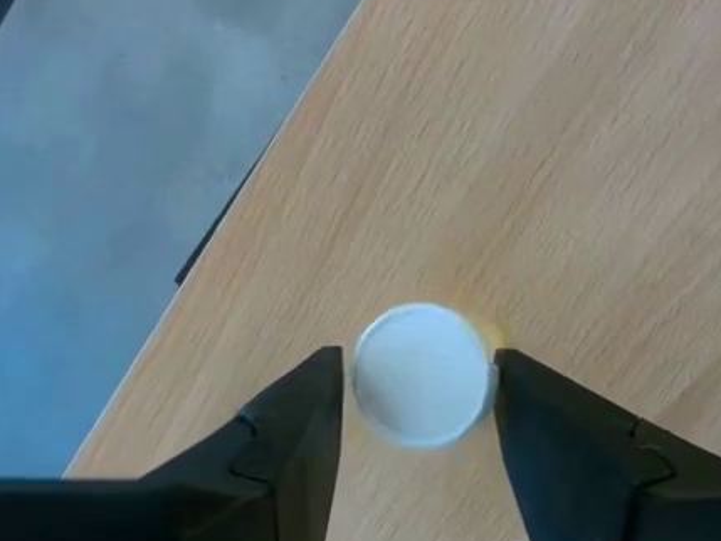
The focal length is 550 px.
From the viewpoint of this shot, is the spot at 382,88 under 7.2 centimetres away?
1: No
2: Yes
1

The spot at 271,504 and the white cap near 375,414: which is further from the camera?
1: the spot at 271,504
2: the white cap near 375,414
2

Is the spot at 521,420 set back farther from the camera than the spot at 382,21?
1: Yes
2: No
2

how far apart the spot at 530,509 and the white cap near 375,414
Round it.
3 centimetres

Guess how far the spot at 503,452 is from the lens.
1: 32 centimetres
2: 10 centimetres
3: 18 centimetres
2

Depth difference? the spot at 479,22 vs. the spot at 530,509.
1: 2 centimetres
2: 7 centimetres
3: 4 centimetres
2

